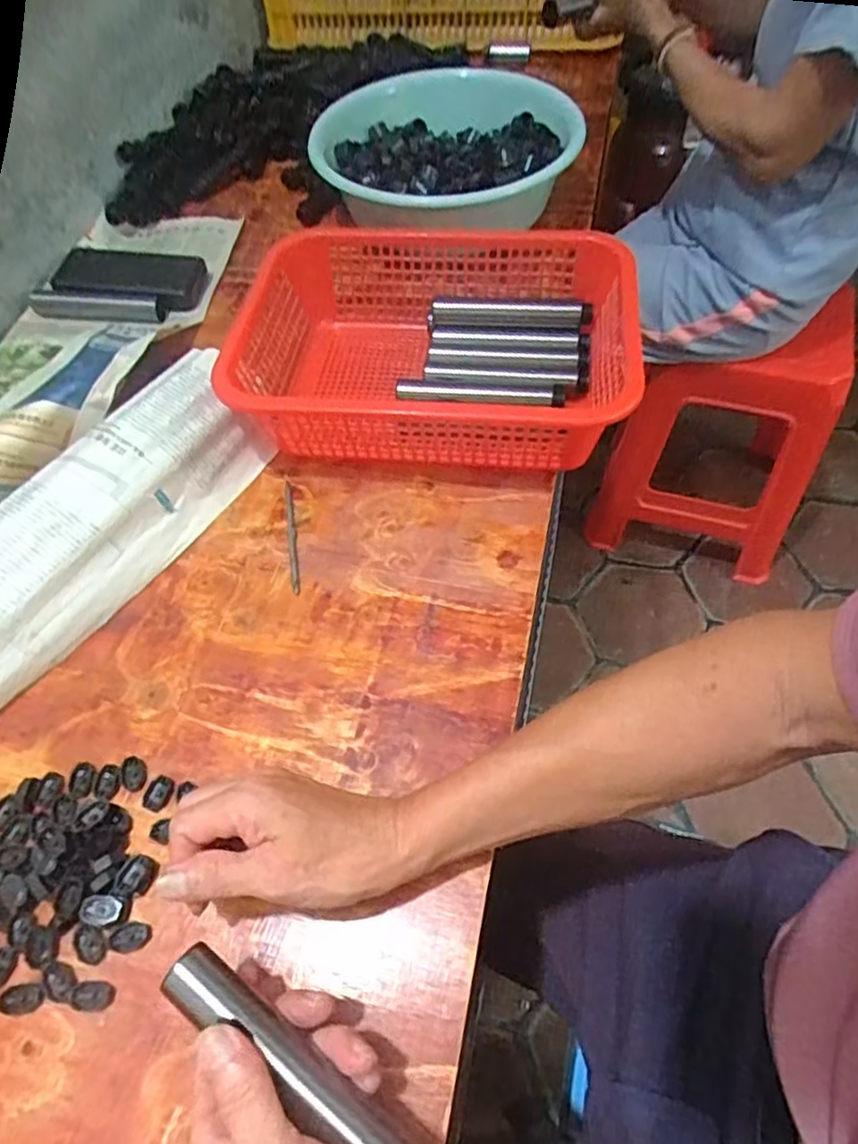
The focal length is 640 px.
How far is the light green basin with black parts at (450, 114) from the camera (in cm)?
74.6
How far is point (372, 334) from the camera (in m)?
0.535
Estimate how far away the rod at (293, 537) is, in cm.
52.9
